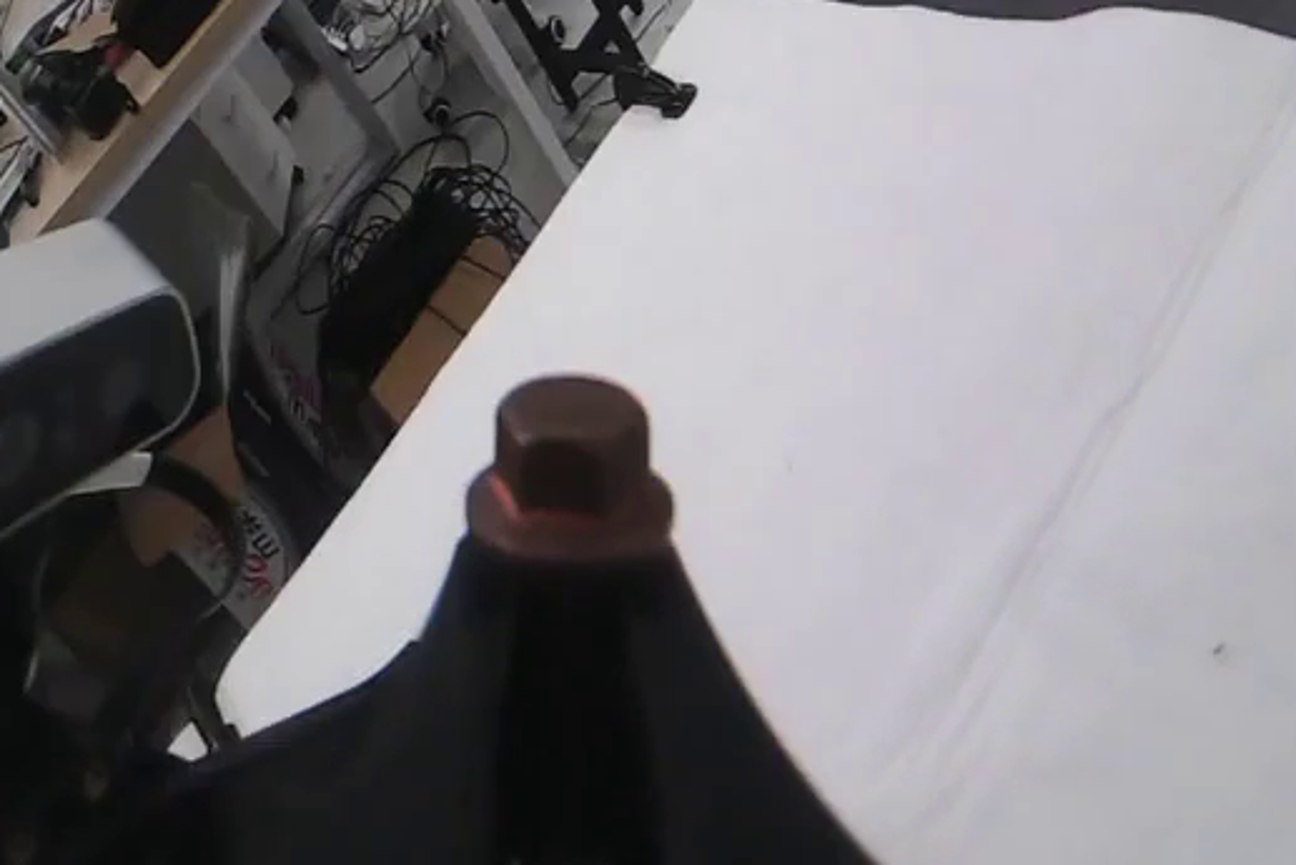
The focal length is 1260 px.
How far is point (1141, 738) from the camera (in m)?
0.37
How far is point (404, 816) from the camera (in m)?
0.08
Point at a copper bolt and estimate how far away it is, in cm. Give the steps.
Pixel: (567, 492)
Edge pixels: (570, 377), (570, 560)
Span in pixels = 560 − 377 = 183 px
True span ≈ 1.5 cm
Depth = focal length × true span / span in pixels = 1260 × 1.5 / 183 = 10.3 cm
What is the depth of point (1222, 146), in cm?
50.0
